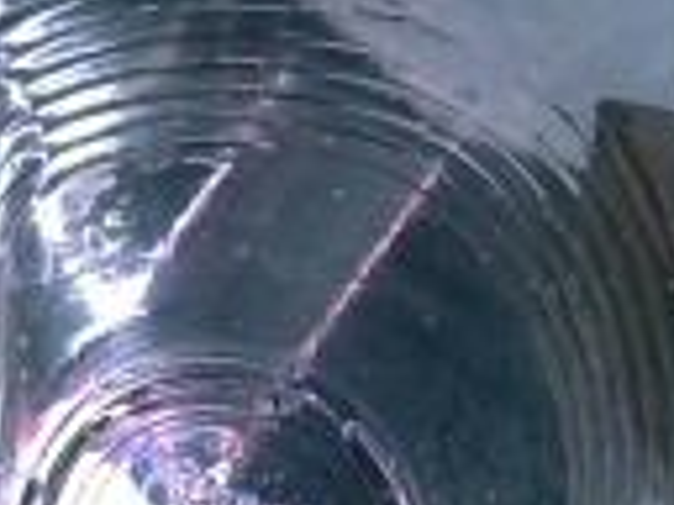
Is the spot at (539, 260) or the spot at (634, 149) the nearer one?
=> The spot at (634, 149), it seems.
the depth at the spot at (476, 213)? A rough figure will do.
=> About 6 inches.
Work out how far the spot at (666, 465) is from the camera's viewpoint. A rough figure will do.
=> I'd estimate 5 inches.
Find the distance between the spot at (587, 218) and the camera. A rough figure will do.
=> The camera is 5 inches from the spot at (587, 218).
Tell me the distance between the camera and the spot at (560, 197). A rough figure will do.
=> 5 inches or so.
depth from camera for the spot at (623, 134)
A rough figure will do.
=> The camera is 5 inches from the spot at (623, 134).
